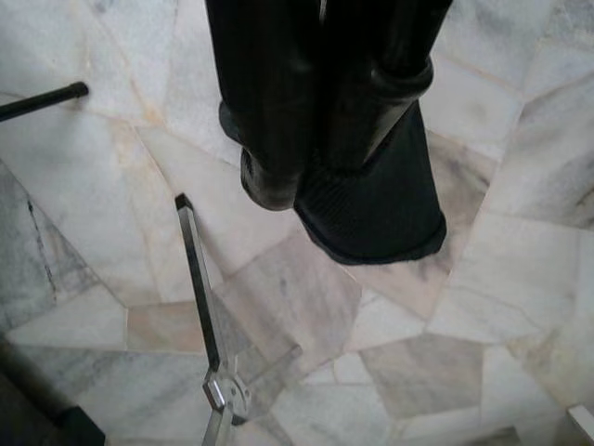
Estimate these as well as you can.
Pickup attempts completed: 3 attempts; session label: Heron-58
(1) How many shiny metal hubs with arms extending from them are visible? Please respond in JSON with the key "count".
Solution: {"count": 1}
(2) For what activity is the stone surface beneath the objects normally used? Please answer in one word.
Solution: Walking
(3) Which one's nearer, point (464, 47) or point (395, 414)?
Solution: point (464, 47)
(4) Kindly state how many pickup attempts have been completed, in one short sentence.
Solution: 3 pickup attempts have been completed.
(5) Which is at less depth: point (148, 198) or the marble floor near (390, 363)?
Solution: point (148, 198)
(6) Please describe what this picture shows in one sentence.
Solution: The picture shows a black device extending from the top over a floor of irregular pale marble pieces, with a shiny metal hub and its slender arms at the lower left.
